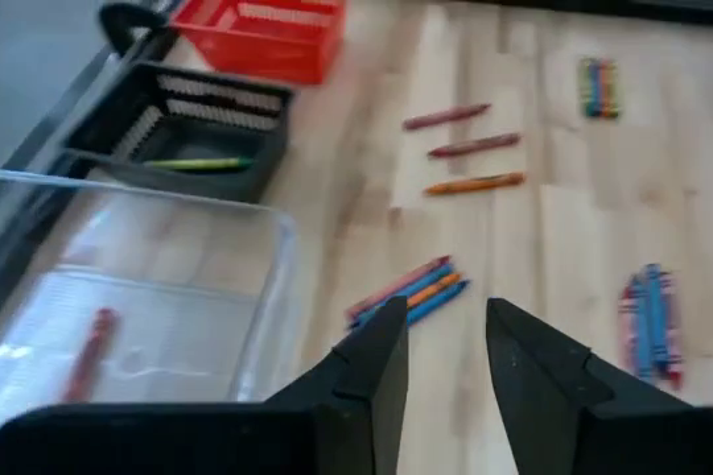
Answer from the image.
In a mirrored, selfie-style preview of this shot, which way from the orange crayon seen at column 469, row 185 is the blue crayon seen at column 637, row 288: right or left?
left
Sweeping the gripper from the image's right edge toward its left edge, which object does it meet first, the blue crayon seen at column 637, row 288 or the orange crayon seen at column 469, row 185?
the blue crayon
